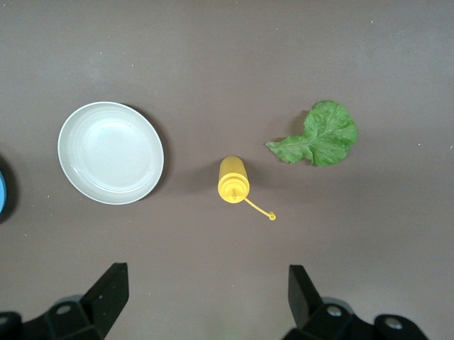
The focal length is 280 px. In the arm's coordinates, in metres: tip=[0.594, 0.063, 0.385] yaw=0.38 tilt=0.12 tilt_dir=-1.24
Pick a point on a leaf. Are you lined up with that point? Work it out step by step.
Leaf: at (330, 134)
Spot straight below the gripper: (222, 155)
Offset right in the picture ≈ 0.204 m
Offset up in the picture ≈ 0.040 m
Picture right, in the arm's axes = (cos(yaw), sin(yaw)) = (cos(0.38), sin(0.38)) = (0.929, 0.371)
Picture up, in the arm's axes = (-sin(yaw), cos(yaw)) = (-0.371, 0.929)
Move = offset right * picture right + offset up * picture up = 0.204 * (0.929, 0.371) + 0.040 * (-0.371, 0.929) = (0.175, 0.113) m
New position = tip + move = (0.594, 0.063) + (0.175, 0.113) = (0.769, 0.176) m
Length of the move = sqrt(0.175^2 + 0.113^2) = 0.208 m
Lined up (within 0.02 m)? 0.208 >= 0.02, so no
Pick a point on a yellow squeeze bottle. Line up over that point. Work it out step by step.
Yellow squeeze bottle: at (234, 187)
Spot straight below the gripper: (222, 155)
Offset right in the picture ≈ 0.020 m
Offset up in the picture ≈ -0.019 m
Picture right, in the arm's axes = (cos(yaw), sin(yaw)) = (cos(0.38), sin(0.38)) = (0.929, 0.371)
Picture up, in the arm's axes = (-sin(yaw), cos(yaw)) = (-0.371, 0.929)
Move = offset right * picture right + offset up * picture up = 0.020 * (0.929, 0.371) + (-0.019) * (-0.371, 0.929) = (0.026, -0.010) m
New position = tip + move = (0.594, 0.063) + (0.026, -0.010) = (0.620, 0.053) m
Length of the move = sqrt(0.026^2 + (-0.010)^2) = 0.028 m
Already lined up (within 0.02 m)? 0.028 >= 0.02, so no
